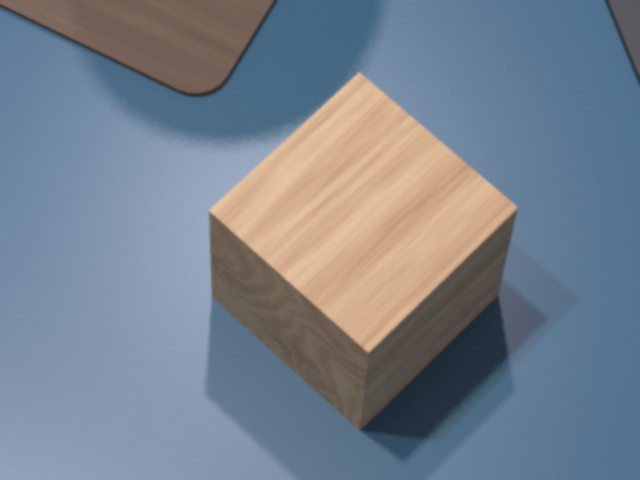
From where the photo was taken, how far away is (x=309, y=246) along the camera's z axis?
0.658 meters

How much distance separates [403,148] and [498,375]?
7.5 cm

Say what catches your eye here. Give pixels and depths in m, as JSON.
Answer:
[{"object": "block", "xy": [359, 249], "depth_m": 0.658}]

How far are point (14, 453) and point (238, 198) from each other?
0.315ft

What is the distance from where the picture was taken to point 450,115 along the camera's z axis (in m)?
0.739

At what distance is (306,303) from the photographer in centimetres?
65.6

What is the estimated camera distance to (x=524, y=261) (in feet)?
2.363

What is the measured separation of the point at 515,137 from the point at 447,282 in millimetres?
89

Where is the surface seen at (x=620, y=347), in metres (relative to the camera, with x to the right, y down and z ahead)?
(0.083, 0.030, 0.710)

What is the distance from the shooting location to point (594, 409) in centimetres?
70.2

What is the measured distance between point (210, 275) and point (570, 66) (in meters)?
0.123

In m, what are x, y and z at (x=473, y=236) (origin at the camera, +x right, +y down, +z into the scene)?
(0.039, -0.001, 0.661)

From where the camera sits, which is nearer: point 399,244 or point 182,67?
point 399,244

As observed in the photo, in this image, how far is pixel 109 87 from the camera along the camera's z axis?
29.11 inches

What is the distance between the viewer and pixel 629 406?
27.68 inches

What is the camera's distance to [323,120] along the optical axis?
26.52 inches
